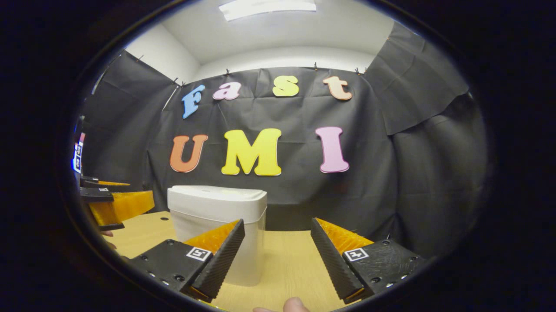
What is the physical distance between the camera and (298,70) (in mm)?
885

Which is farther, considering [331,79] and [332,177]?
[331,79]

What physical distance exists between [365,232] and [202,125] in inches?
52.75

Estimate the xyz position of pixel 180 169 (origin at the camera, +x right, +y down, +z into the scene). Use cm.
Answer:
(-68.0, 6.4, 77.3)

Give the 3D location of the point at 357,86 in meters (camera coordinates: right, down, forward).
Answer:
(0.573, -0.628, 0.755)

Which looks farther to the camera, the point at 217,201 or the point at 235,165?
the point at 235,165

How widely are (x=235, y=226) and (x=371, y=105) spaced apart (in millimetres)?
1025

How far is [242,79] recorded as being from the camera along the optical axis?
918mm

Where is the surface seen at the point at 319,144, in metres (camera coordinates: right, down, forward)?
(0.220, -0.103, 0.750)

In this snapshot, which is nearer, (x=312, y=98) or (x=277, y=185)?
(x=277, y=185)

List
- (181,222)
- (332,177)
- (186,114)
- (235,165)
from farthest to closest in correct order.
(186,114)
(235,165)
(332,177)
(181,222)

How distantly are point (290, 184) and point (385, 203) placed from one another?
604 millimetres

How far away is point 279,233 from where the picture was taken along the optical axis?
2.037 ft

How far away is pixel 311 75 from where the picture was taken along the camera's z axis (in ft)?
2.845

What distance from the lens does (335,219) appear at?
2.143 ft

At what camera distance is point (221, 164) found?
31.10 inches

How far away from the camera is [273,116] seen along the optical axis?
837 mm

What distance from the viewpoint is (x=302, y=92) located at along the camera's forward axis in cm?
85.0

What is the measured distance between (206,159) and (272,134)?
461mm

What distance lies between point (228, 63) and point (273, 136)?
1627 millimetres

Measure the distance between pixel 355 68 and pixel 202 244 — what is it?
1498 mm

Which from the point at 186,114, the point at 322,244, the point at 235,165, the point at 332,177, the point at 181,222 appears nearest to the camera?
the point at 322,244

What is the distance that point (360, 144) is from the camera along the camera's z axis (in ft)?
2.322
